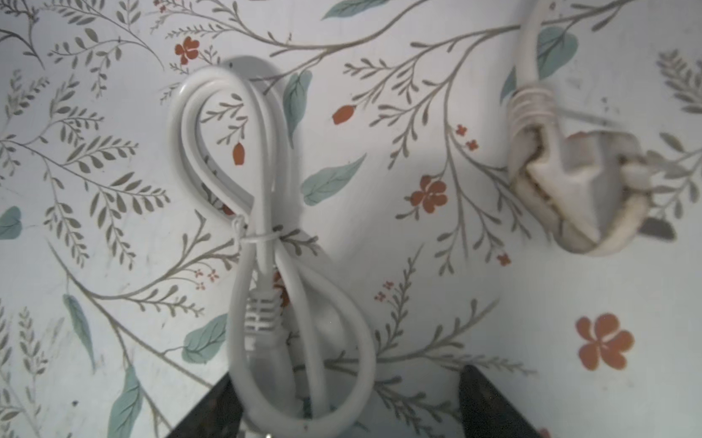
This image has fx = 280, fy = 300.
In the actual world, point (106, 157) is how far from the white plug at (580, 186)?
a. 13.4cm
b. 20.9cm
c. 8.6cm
b
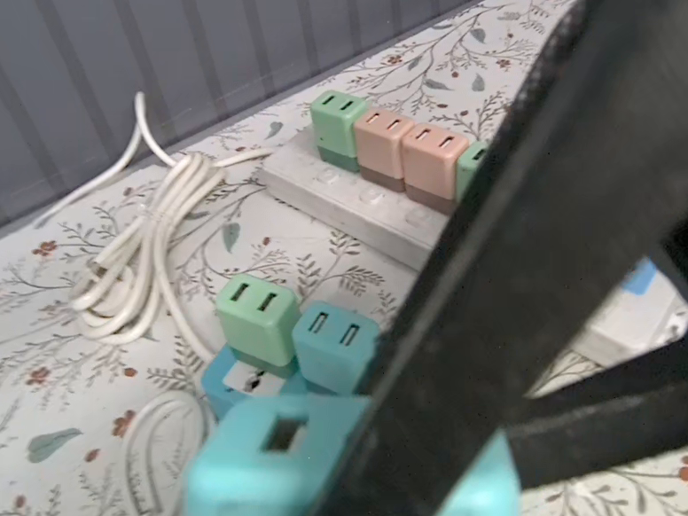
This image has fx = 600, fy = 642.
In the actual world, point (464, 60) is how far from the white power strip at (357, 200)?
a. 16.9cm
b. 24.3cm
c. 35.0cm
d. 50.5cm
b
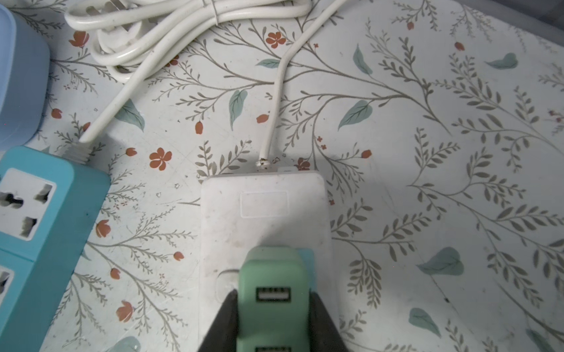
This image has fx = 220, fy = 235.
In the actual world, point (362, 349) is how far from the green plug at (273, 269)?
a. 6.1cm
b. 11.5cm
b
